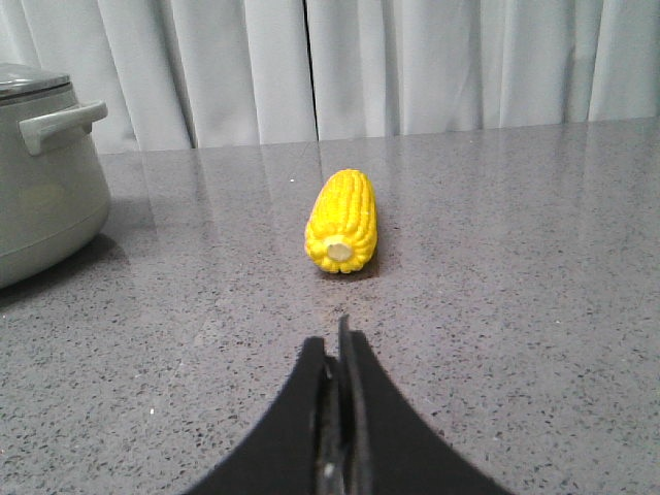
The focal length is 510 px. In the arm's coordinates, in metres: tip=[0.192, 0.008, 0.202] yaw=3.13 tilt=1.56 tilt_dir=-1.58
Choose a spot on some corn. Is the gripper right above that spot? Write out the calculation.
Corn: at (341, 221)
Where the gripper would land: below the picture
Gap right in the picture ≈ 0.000 m
Gap up in the picture ≈ 0.231 m
Picture right, in the arm's axes = (cos(yaw), sin(yaw)) = (cos(3.13), sin(3.13)) = (-1.000, 0.012)
Picture up, in the arm's axes = (-sin(yaw), cos(yaw)) = (-0.012, -1.000)
Move = gap right × picture right + gap up × picture up = 0.000 × (-1.000, 0.012) + 0.231 × (-0.012, -1.000) = (-0.003, -0.231) m
Goal = tip + move = (0.192, 0.008) + (-0.003, -0.231) = (0.189, -0.223) m
Length of the move = √((-0.003)² + (-0.231)²) = 0.231 m
Lined up (within 0.02 m)? 0.231 ≥ 0.02, so no
